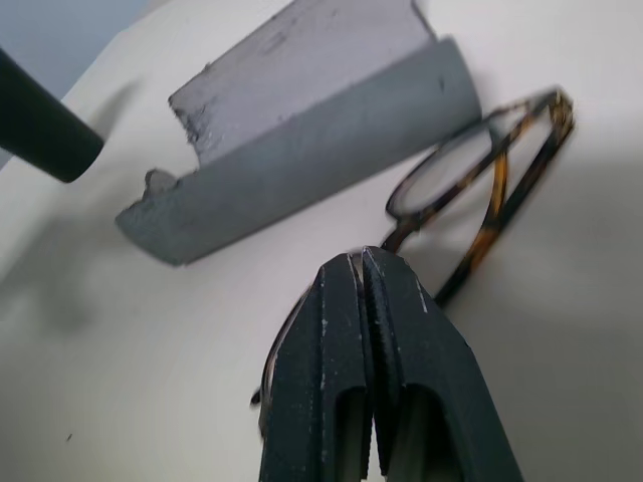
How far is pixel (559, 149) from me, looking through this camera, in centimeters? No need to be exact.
Approx. 12 cm
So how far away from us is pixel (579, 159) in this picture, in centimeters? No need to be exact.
Approx. 12 cm
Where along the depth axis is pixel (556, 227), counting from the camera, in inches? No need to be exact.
Approx. 4 in
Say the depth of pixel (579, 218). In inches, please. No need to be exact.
Approx. 4 in
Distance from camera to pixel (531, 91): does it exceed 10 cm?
Yes
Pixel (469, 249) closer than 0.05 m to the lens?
No
